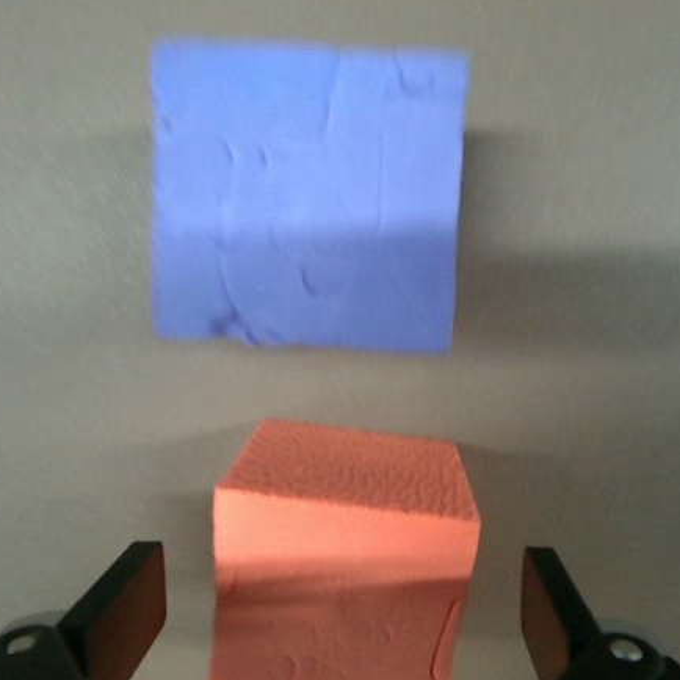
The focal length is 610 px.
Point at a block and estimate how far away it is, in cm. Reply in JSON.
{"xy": [348, 528], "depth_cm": 13.2}
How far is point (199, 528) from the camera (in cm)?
19.3
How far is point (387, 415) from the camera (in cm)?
18.7
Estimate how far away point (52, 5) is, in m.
0.17
